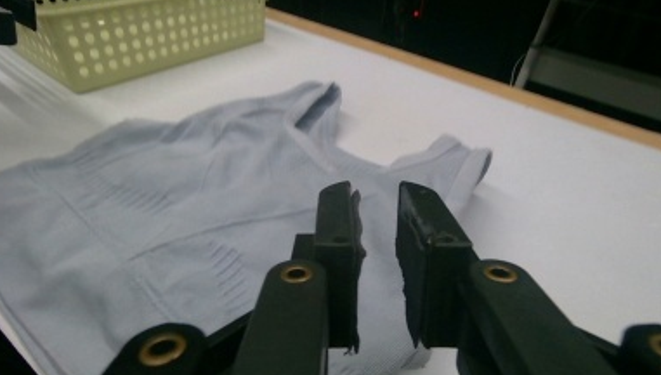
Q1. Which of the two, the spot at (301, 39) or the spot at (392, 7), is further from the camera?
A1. The spot at (392, 7)

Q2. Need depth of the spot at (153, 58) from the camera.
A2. 17.4 in

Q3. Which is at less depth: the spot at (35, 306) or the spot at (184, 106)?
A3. The spot at (35, 306)

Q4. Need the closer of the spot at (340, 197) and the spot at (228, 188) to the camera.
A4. The spot at (340, 197)

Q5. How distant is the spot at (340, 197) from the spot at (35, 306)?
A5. 8.6 in

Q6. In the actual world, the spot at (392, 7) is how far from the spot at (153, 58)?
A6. 61.7 in

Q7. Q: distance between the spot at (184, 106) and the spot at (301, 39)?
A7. 9.9 in

